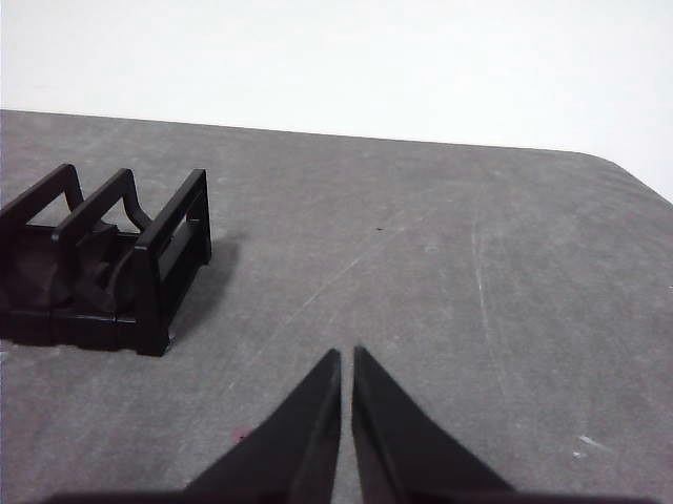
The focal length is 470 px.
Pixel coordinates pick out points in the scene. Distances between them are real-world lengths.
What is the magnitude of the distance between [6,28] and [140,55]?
176 millimetres

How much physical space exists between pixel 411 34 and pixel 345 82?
0.108 metres

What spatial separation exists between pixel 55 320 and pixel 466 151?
573 millimetres

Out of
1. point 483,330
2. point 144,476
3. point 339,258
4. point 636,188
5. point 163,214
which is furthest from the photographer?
point 636,188

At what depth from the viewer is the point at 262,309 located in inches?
13.46

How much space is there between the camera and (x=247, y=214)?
0.465 m

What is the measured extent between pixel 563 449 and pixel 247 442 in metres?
0.240

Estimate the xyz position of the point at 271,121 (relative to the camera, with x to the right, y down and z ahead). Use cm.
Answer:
(-10.7, -18.9, 69.4)

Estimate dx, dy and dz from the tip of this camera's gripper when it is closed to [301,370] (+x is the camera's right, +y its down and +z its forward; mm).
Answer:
(-28, 45, 172)

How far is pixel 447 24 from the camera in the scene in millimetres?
632

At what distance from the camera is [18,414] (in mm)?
249

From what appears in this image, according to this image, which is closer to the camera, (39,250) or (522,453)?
(522,453)

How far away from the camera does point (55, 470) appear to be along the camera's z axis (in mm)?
224

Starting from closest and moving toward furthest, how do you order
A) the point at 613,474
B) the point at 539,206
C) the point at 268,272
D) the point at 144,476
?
the point at 144,476
the point at 613,474
the point at 268,272
the point at 539,206

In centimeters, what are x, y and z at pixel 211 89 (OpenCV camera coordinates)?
(-18.7, -22.7, 67.1)

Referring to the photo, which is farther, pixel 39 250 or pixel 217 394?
pixel 39 250

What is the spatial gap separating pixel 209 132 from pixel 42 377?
460 mm

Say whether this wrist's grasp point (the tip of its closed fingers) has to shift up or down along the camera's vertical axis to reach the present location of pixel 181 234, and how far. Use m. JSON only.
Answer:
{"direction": "up", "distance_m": 0.041}

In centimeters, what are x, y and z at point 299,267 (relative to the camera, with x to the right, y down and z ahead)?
(-3.8, 1.4, 39.4)

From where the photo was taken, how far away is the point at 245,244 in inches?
16.45

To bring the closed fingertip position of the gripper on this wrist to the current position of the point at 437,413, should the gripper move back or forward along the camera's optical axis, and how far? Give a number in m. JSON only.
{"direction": "forward", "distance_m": 0.152}

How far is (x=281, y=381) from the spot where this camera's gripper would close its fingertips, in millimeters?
174

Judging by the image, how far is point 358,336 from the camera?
1.071 feet

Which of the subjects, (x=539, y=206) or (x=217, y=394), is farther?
(x=539, y=206)

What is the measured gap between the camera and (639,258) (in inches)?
18.11

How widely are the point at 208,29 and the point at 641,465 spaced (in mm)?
652

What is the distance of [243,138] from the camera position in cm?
65.6
